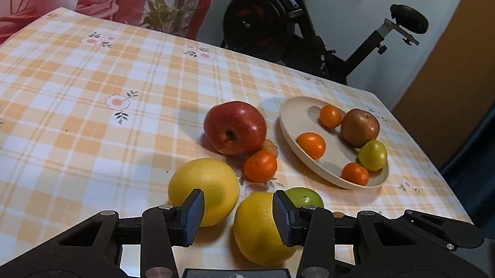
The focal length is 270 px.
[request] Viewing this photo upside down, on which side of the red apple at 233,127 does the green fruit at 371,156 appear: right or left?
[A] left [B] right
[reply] A
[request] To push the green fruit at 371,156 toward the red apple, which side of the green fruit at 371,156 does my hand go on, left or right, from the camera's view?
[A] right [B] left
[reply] A
